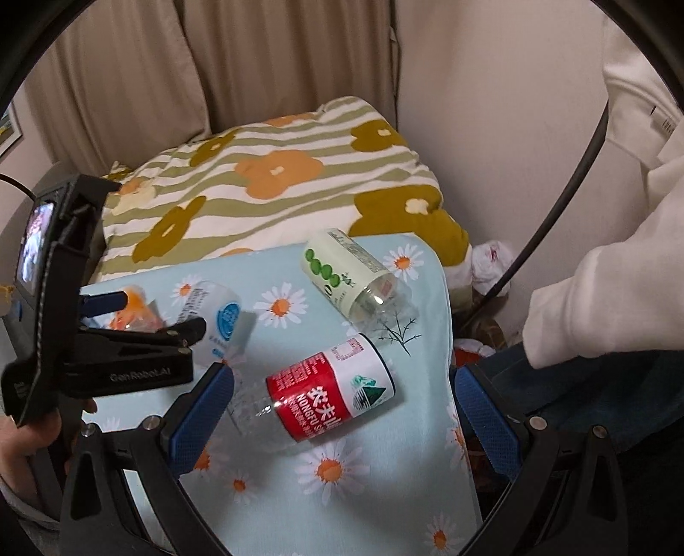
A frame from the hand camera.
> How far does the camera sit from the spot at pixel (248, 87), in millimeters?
Roughly 997 millimeters
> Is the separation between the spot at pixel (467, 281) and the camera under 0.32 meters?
No
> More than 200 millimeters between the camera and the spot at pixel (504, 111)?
Yes
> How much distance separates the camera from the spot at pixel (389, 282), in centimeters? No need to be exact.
Roughly 24 centimeters
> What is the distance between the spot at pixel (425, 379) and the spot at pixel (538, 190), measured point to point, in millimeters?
Roughly 523 millimeters
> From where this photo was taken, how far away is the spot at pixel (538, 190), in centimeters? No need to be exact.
Roughly 44 centimeters
